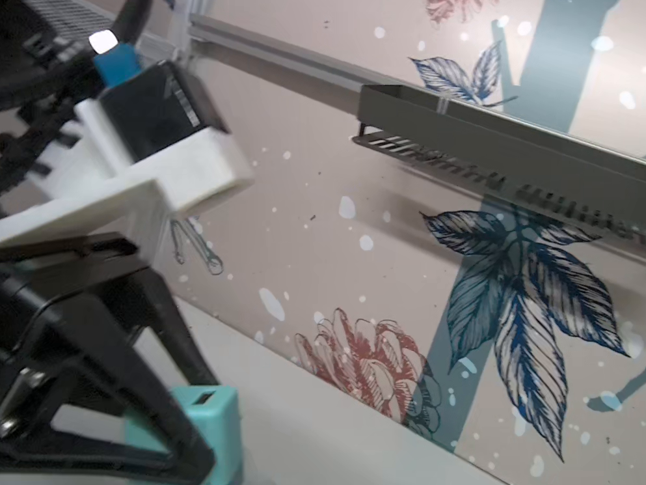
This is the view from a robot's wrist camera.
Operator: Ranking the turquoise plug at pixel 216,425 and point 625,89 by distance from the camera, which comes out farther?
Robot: Point 625,89, I'd say.
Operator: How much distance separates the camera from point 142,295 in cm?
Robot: About 21.8 centimeters from the camera.
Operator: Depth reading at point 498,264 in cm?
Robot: 58.5 centimeters from the camera.
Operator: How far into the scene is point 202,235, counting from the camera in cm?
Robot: The depth is 85.0 centimeters.
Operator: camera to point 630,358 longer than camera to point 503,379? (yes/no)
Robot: No.
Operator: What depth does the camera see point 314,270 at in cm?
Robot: Estimated at 73.6 centimeters.
